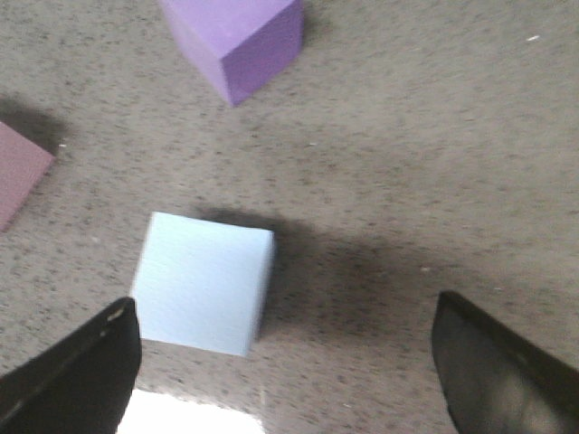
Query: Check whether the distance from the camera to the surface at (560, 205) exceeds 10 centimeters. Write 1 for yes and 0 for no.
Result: 1
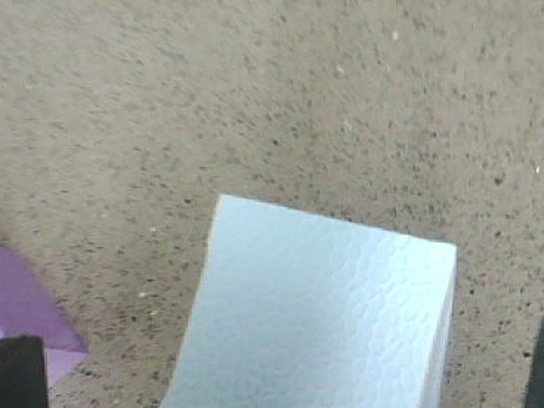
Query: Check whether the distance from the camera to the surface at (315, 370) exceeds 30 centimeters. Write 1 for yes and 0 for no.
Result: 0
